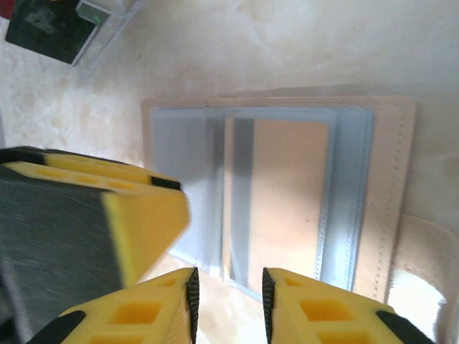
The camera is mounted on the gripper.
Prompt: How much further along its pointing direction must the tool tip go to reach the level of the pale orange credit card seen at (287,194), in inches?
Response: Approx. 1.9 inches

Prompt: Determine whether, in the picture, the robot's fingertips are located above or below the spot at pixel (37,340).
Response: Above

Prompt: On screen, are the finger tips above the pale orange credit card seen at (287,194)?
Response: No

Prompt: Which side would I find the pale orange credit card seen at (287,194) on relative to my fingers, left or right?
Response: Right

